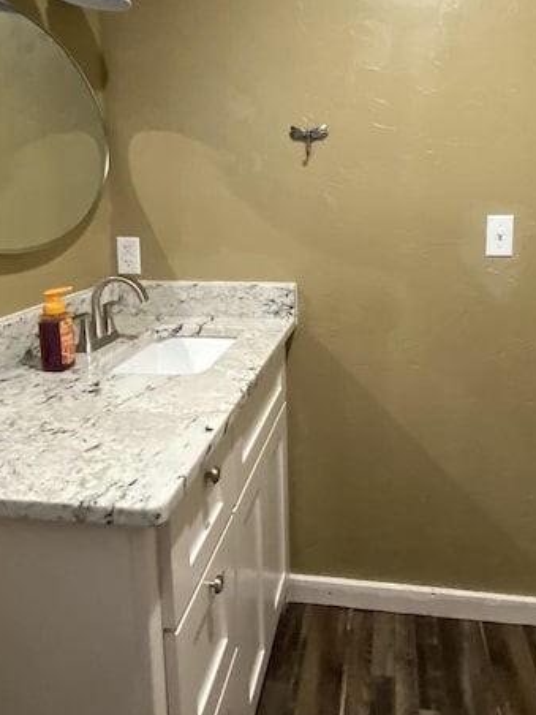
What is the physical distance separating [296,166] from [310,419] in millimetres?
781

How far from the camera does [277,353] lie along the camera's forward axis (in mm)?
1600

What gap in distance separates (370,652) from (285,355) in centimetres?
89

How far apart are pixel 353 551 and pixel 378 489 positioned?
23 centimetres

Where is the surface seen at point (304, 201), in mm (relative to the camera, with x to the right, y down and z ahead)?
(111, -470, 1591)

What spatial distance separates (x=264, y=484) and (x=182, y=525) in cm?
61

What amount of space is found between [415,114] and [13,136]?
1037 mm

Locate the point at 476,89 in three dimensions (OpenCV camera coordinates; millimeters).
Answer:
(579, -744, 1391)

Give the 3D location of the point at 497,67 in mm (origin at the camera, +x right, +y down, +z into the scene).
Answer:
(630, -797, 1364)

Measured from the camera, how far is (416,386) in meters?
1.68

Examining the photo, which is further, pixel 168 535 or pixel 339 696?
pixel 339 696

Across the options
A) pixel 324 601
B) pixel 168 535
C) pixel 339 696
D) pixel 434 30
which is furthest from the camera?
pixel 324 601

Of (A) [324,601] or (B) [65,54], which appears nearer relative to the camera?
(B) [65,54]

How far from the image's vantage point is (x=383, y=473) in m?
1.79

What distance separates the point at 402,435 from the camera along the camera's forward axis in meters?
1.73

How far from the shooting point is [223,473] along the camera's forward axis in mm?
1130

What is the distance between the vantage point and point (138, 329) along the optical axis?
5.66 feet

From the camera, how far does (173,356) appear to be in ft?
5.41

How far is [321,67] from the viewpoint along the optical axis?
4.80ft

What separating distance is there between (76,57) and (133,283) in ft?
2.21

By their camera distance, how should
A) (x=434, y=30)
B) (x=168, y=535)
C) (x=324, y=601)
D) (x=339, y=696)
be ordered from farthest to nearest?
(x=324, y=601) → (x=339, y=696) → (x=434, y=30) → (x=168, y=535)

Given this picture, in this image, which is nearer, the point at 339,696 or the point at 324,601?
the point at 339,696

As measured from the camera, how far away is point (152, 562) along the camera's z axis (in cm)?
85
